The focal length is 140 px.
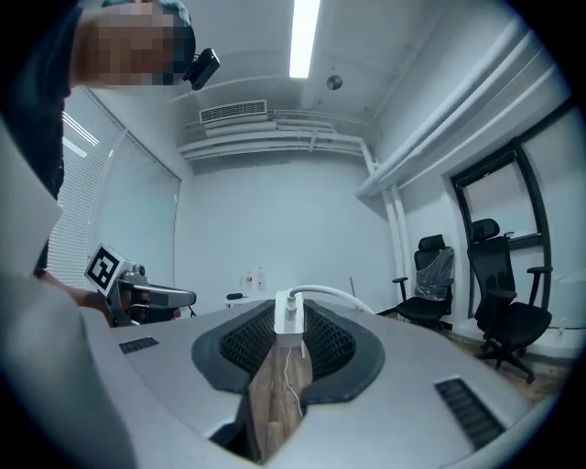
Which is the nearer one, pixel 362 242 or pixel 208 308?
pixel 208 308

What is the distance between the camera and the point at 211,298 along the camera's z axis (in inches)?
67.32

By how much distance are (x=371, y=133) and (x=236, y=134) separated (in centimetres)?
227.3

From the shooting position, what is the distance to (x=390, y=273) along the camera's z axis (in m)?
1.999

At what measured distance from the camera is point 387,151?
171.0 centimetres

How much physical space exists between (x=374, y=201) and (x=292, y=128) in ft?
6.051

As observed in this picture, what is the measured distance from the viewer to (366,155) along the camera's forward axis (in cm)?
181.2

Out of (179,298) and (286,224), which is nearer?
(179,298)

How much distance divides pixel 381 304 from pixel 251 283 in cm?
209.2

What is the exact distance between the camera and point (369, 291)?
1916mm

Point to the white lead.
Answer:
(335,293)

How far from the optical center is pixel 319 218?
6.801ft

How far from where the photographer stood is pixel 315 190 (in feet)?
7.094

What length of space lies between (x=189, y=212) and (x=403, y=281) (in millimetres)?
3170

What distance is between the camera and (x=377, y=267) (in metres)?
2.001

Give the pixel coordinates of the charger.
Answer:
[287, 319]

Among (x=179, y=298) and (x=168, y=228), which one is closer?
(x=179, y=298)

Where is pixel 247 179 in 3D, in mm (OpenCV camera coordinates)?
(-702, -863, 2111)

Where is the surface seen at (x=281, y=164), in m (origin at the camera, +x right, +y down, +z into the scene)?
(-0.159, -1.155, 2.214)
